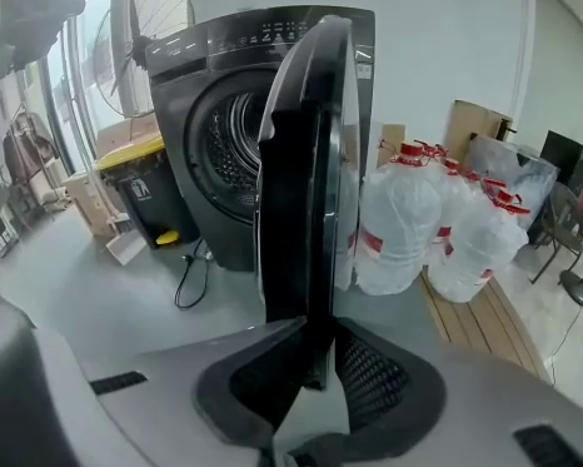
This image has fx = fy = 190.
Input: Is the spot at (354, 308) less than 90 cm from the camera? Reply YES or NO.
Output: YES
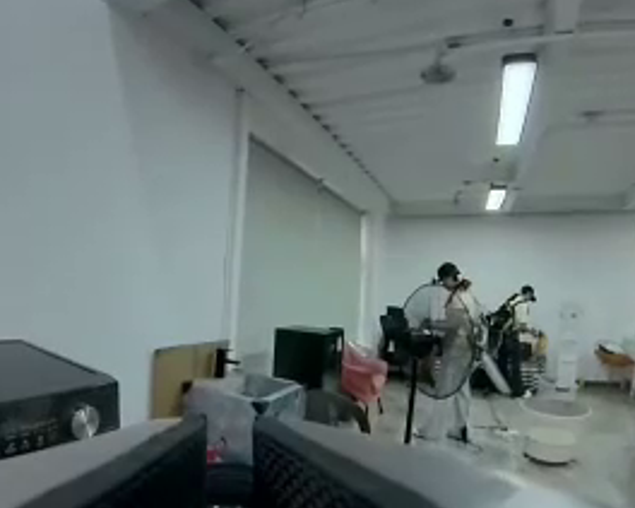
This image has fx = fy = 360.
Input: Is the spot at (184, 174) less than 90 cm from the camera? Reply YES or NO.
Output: NO
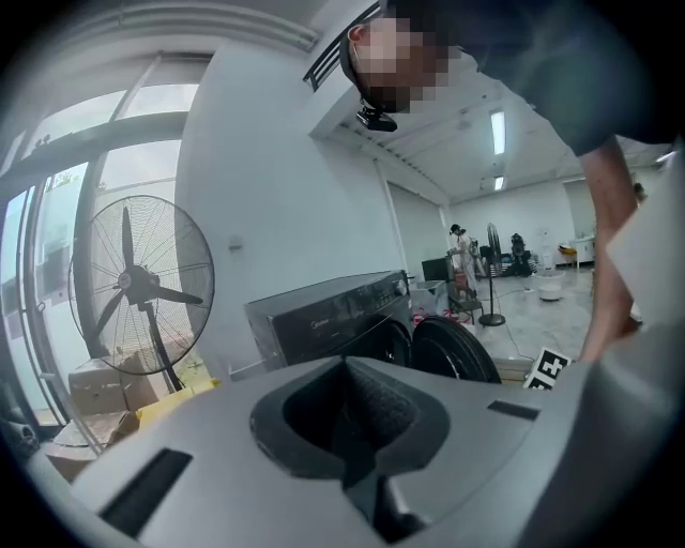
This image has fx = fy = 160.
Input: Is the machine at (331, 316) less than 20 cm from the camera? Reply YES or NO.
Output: NO
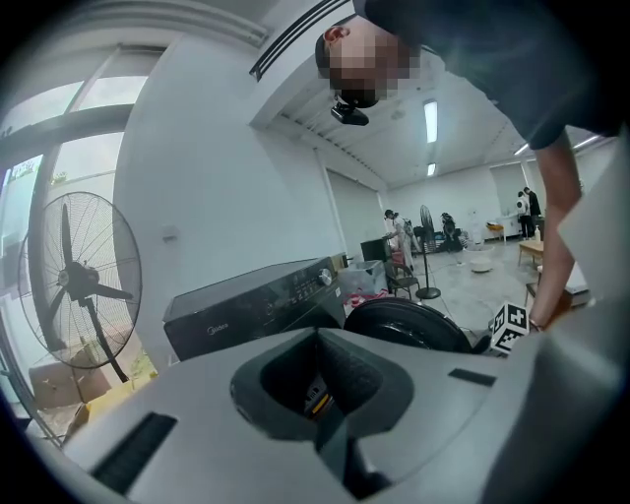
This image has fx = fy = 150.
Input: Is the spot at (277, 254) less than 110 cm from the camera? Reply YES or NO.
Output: NO
